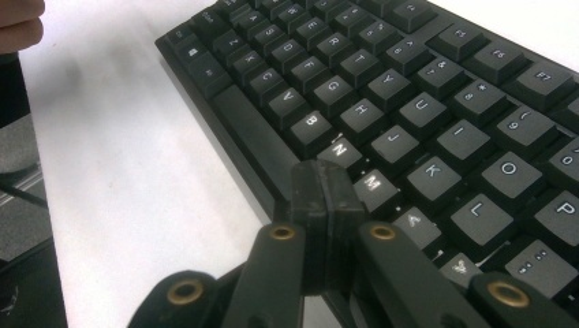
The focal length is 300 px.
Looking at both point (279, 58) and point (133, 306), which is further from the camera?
point (279, 58)

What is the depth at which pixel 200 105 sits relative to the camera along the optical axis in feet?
0.51

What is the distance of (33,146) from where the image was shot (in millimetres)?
1184

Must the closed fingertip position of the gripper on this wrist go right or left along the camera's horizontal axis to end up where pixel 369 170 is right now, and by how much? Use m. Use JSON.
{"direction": "right", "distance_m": 0.021}

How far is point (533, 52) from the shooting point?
0.12 m

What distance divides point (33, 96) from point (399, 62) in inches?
9.80

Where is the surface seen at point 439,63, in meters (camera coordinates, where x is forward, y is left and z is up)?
(0.125, -0.064, 0.043)

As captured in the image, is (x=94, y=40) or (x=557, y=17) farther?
(x=94, y=40)

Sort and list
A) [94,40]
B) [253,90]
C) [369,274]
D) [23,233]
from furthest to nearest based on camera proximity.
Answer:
1. [23,233]
2. [94,40]
3. [253,90]
4. [369,274]

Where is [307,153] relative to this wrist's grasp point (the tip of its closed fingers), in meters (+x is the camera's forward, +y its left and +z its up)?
(0.009, 0.001, 0.011)

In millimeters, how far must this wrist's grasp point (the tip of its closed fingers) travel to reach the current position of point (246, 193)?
39

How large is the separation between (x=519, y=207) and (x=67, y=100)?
258 mm

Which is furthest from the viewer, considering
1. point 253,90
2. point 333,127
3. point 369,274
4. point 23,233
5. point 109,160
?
point 23,233

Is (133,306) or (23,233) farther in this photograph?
(23,233)

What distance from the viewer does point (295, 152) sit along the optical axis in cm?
12.7

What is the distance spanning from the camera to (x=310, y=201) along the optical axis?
0.248 feet

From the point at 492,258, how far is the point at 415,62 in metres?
0.09

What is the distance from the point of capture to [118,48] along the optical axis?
0.731 ft

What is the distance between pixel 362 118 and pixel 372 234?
0.07 meters

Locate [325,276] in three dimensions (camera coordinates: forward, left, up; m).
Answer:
(0.076, -0.009, -0.029)

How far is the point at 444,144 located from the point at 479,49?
5.3 cm

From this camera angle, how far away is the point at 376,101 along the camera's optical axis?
0.13 m

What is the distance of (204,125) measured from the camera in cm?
16.6

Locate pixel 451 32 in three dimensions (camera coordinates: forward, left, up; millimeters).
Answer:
(132, -73, 59)

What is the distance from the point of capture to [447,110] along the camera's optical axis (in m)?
0.11

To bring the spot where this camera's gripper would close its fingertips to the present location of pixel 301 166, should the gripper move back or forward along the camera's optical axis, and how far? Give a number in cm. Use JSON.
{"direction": "back", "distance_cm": 2.0}
